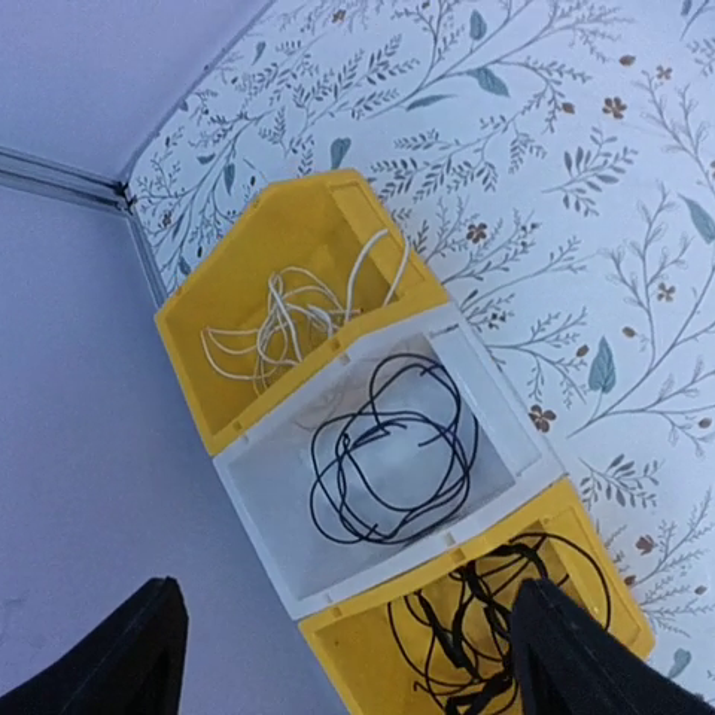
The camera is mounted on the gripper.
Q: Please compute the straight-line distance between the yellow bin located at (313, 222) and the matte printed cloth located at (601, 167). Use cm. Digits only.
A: 19.9
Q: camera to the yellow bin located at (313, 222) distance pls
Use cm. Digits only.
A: 35.3
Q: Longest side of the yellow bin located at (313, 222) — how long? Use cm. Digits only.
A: 18.1
